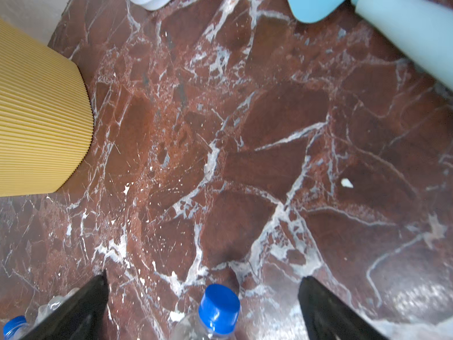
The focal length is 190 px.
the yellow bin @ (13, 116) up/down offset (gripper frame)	4 cm up
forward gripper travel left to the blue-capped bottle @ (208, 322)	2 cm
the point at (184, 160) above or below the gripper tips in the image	above
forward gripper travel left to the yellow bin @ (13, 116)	17 cm
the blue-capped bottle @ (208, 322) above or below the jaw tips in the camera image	below
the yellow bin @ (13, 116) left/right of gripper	left
